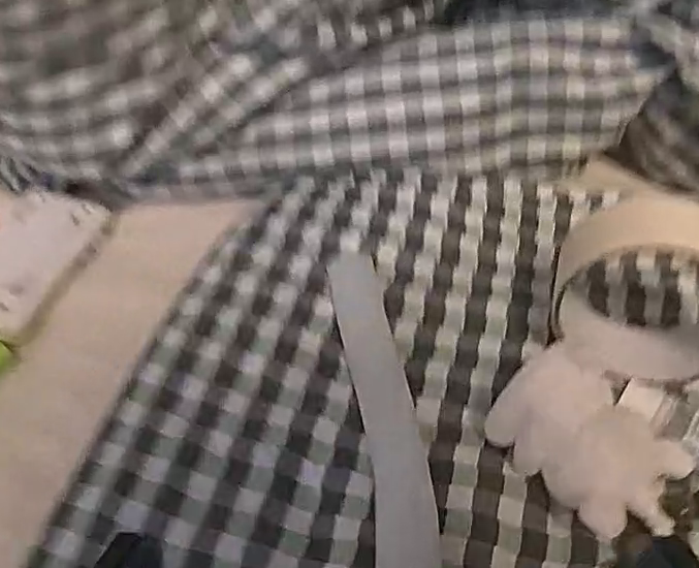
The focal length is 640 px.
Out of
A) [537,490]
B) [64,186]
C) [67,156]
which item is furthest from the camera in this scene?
[64,186]

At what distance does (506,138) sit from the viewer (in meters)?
0.337

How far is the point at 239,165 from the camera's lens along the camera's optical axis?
34.4 centimetres

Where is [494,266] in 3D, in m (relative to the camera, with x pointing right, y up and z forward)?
(0.070, 0.009, 0.305)

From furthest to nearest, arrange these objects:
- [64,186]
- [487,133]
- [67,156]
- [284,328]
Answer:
[64,186] → [487,133] → [67,156] → [284,328]

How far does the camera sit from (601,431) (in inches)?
7.98

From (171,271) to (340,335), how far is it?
0.105 m

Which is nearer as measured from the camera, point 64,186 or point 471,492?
point 471,492

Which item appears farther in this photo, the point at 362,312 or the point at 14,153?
the point at 14,153

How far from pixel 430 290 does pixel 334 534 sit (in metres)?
0.129

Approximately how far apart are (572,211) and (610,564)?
0.198 m

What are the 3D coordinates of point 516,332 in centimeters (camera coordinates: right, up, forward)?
(7.3, -2.0, 27.3)

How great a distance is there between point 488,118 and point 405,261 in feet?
0.312

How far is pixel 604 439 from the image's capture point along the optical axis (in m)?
0.201

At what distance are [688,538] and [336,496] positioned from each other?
128mm

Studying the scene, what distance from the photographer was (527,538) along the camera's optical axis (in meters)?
0.198

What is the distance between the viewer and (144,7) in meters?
0.265

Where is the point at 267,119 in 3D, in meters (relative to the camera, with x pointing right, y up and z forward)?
(-0.045, 0.090, 0.338)

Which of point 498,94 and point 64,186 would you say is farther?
point 64,186

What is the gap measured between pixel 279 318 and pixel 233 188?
0.108 metres

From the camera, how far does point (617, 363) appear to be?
10.06 inches

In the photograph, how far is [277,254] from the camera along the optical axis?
30.7 cm

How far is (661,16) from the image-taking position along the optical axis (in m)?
0.310
